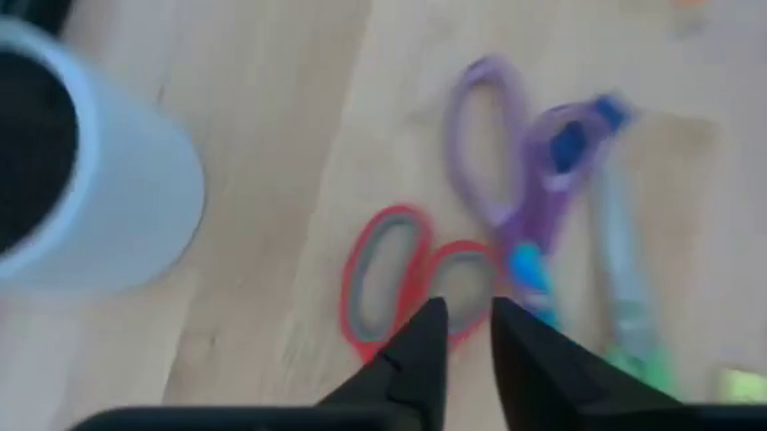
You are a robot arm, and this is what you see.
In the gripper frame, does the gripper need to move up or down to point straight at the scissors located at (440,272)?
down
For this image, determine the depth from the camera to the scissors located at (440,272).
0.209 m
